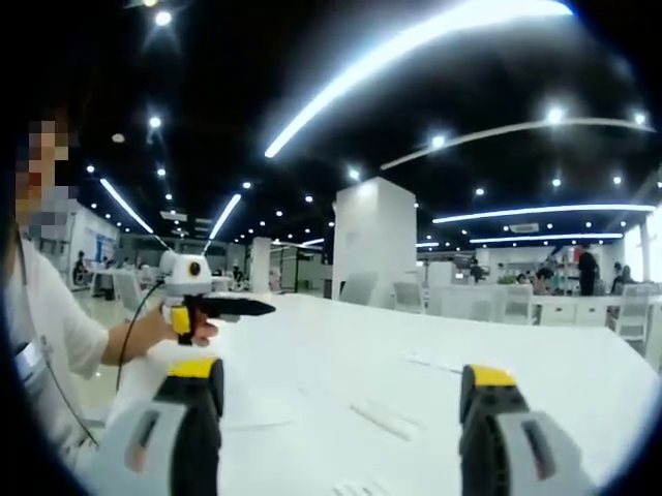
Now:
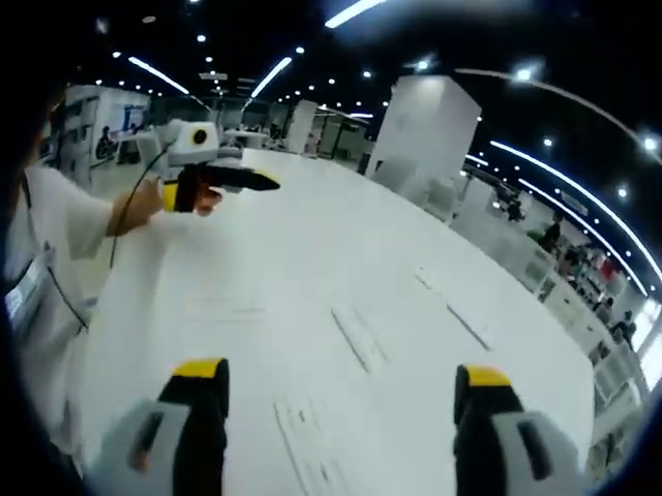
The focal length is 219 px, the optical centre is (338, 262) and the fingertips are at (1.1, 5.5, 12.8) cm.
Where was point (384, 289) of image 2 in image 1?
[390, 379]
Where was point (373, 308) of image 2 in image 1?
[384, 395]
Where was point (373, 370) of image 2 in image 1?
[413, 438]
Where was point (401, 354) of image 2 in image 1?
[430, 418]
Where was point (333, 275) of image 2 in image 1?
[340, 380]
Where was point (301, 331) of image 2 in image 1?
[330, 428]
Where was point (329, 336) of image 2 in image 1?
[356, 425]
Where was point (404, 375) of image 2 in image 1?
[441, 430]
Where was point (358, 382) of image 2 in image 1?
[403, 452]
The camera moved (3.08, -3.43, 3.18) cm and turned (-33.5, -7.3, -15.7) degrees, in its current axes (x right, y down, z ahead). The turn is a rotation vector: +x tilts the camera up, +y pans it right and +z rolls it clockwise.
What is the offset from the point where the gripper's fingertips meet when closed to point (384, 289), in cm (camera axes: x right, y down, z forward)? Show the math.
In image 1: (390, 379)
Lens distortion: too large to triangulate
Depth ≈ 37.0 cm
Right of the camera ≈ 8.0 cm
Down from the camera ≈ 4.8 cm
From the fingertips = (right, down, depth) − fingertips = (8.0, 4.8, 37.0) − (1.1, 5.5, 12.8) = (6.9, -0.7, 24.2) cm
Between the fingers? no
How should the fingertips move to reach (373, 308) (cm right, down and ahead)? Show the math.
In image 1: (384, 395)
Lens distortion: too large to triangulate
Depth ≈ 32.1 cm
Right of the camera ≈ 5.4 cm
Down from the camera ≈ 7.0 cm
From the fingertips = (right, down, depth) − fingertips = (5.4, 7.0, 32.1) − (1.1, 5.5, 12.8) = (4.3, 1.5, 19.3) cm
Between the fingers? no
